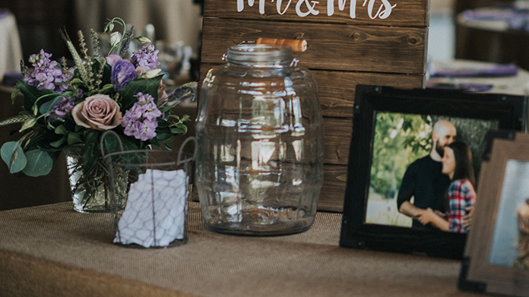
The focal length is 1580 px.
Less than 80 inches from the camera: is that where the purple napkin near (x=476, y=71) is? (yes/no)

No

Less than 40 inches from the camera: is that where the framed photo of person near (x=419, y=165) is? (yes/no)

No

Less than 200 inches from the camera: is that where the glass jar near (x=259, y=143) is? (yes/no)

Yes

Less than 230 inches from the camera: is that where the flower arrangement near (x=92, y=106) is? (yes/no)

Yes

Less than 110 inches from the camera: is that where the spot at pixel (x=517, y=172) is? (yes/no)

Yes

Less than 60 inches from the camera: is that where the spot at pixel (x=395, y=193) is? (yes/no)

No

